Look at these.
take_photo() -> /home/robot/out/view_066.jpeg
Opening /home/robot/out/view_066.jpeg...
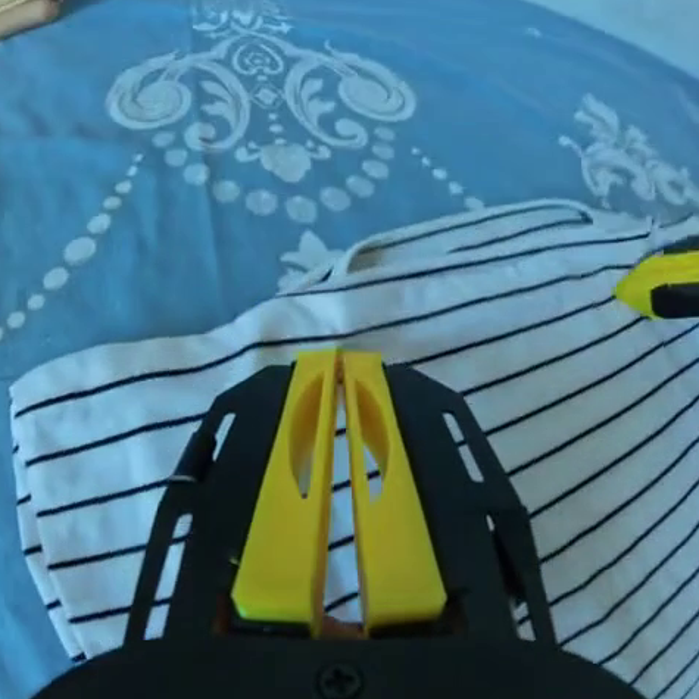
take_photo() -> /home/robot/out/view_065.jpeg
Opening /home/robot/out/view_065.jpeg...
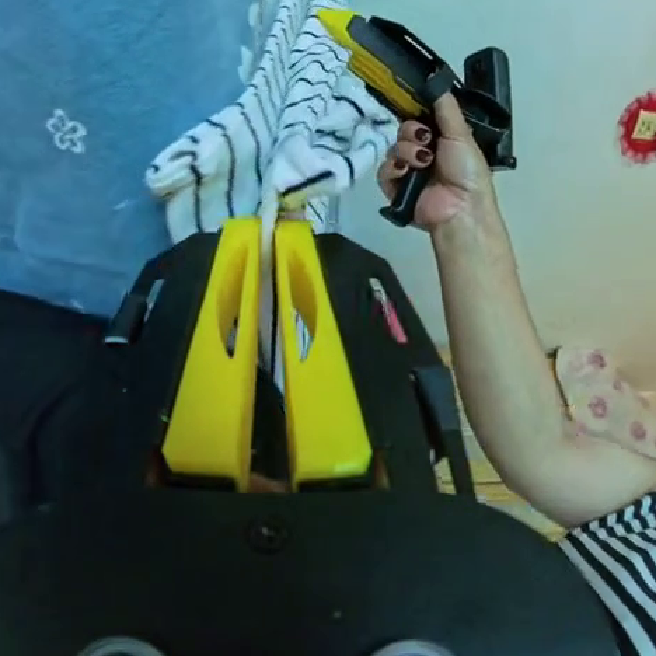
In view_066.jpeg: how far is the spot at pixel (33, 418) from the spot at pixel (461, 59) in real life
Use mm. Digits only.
604
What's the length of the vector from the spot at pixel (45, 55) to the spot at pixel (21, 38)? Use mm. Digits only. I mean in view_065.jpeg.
20
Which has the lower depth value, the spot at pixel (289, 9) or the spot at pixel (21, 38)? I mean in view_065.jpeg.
spot at pixel (21, 38)
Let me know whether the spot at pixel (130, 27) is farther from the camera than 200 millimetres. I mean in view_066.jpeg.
Yes.
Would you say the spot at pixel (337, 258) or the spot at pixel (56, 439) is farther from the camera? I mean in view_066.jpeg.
spot at pixel (337, 258)
